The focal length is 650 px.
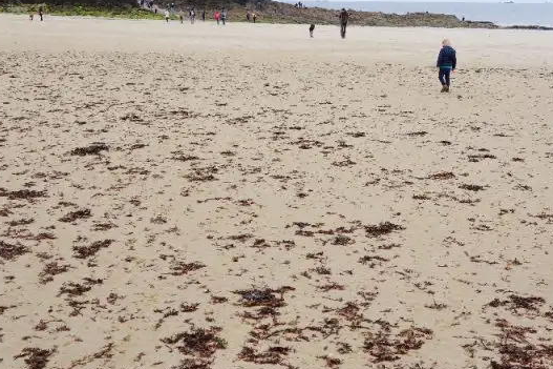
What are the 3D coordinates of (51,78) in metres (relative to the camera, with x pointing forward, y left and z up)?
(16.88, 5.67, 2.71)

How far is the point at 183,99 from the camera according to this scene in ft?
46.1

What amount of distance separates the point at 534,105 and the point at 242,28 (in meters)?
32.7

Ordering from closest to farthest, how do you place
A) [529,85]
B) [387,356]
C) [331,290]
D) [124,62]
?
[387,356], [331,290], [529,85], [124,62]

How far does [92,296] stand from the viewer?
5313mm

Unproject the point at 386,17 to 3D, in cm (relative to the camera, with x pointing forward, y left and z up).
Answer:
(6689, -1156, 1750)

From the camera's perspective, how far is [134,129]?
36.1 feet

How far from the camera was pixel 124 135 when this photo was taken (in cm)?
1064

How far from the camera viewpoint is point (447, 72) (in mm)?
15276

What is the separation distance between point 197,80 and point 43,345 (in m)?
12.9

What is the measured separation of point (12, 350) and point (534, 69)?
2021cm

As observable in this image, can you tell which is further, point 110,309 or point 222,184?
point 222,184

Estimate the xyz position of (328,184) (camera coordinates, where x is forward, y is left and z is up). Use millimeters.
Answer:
(8052, -653, 6)

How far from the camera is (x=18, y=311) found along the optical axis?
5.11 metres

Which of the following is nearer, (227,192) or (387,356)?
(387,356)

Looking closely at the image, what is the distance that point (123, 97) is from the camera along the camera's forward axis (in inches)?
562

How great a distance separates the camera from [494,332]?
4699 mm

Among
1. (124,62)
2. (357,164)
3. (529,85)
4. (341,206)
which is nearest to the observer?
(341,206)

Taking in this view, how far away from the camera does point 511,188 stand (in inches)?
312

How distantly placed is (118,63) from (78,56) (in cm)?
262

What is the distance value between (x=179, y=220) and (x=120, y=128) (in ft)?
15.1

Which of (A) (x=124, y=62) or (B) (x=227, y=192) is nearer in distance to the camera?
(B) (x=227, y=192)

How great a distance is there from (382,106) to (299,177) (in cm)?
568
